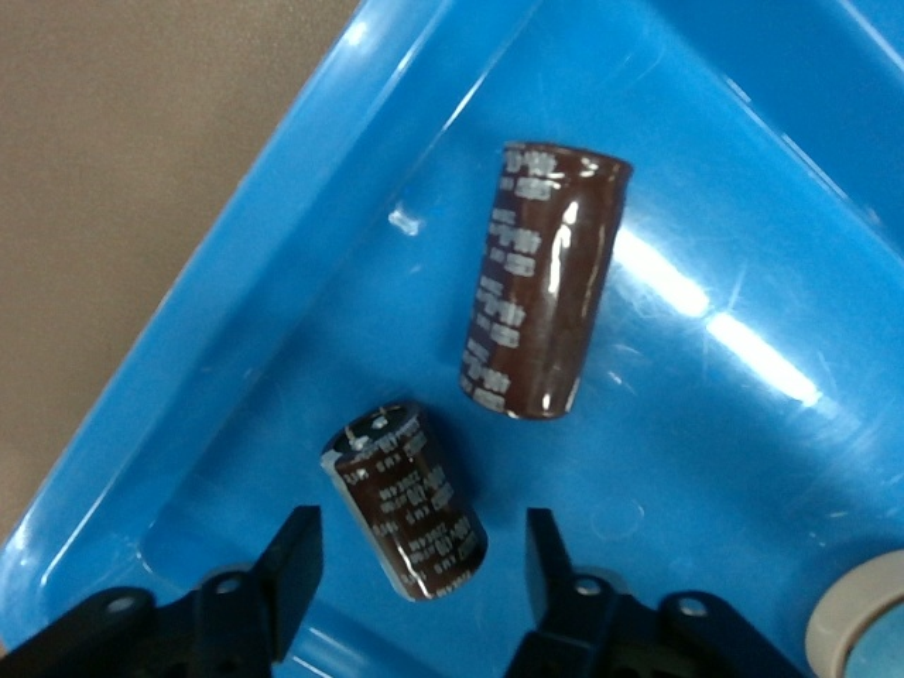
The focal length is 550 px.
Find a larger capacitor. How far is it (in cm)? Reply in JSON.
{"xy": [544, 283], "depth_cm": 12.3}
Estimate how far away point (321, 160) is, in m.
0.111
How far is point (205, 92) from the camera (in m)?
0.136
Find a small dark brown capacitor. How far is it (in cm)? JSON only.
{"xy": [410, 503], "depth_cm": 13.4}
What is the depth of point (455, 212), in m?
0.143
